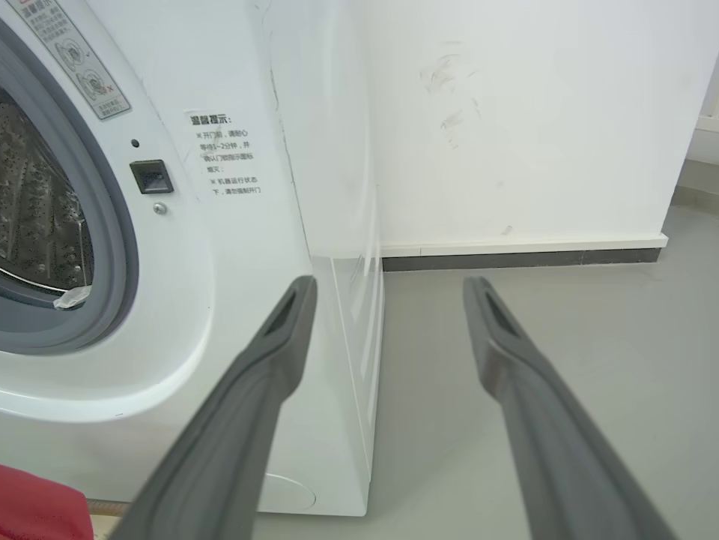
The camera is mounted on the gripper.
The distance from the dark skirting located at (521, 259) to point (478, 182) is 9.3 inches.
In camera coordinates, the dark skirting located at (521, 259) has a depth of 36.0 inches.
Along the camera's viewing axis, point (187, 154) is 8.8 inches out.
